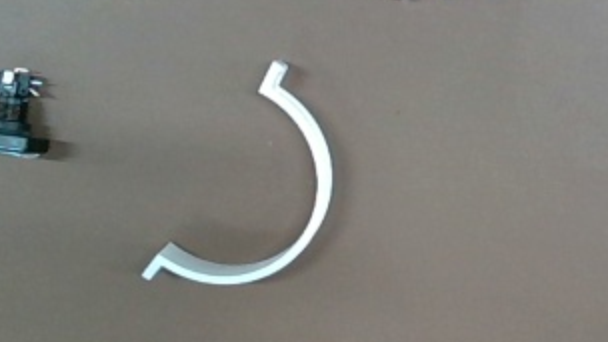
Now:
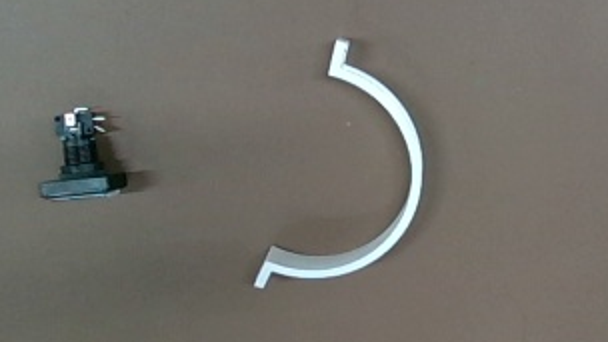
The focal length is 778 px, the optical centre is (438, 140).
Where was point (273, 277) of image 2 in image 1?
[161, 271]
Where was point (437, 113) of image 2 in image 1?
[354, 151]
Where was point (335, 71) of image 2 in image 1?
[265, 90]
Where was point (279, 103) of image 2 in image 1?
[208, 107]
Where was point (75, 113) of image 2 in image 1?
[14, 72]
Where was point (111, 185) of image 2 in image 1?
[30, 147]
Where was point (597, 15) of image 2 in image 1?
[523, 95]
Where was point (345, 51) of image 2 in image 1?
[281, 73]
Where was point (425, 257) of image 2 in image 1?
[312, 286]
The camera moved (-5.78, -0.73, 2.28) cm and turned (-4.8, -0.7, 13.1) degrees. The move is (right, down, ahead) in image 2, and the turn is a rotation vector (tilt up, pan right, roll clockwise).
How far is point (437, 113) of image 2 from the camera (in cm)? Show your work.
Match in image 1: (354, 151)
Lens distortion: small
Corrected for the turn = (354, 151) rotated by (4.8, 0.7, -13.1) degrees = (361, 104)
Disparity in x = 361 - 437 = -76 px
Pixels from centre = 361 - 438 = -77 px
Depth = (focal length * move right - pixels from centre * move ahead) / disparity = (778 * (-5.78) - (-77) * 2.28) / (-76) = (-4496.84 - (-175.56)) / (-76) = -4321.28 / (-76) = 56.9 cm
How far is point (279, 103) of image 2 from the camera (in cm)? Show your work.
Match in image 1: (208, 107)
Lens distortion: small
Corrected for the turn = (208, 107) rotated by (4.8, 0.7, -13.1) degrees = (208, 94)
Disparity in x = 208 - 279 = -71 px
Pixels from centre = 208 - 438 = -230 px
Depth = (focal length * move right - pixels from centre * move ahead) / disparity = (778 * (-5.78) - (-230) * 2.28) / (-71) = (-4496.84 - (-524.4)) / (-71) = -3972.44 / (-71) = 55.9 cm
